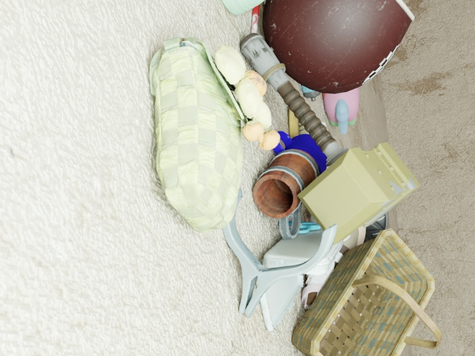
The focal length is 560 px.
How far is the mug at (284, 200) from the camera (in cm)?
84.8
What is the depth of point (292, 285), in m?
0.80
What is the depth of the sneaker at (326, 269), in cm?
99.9
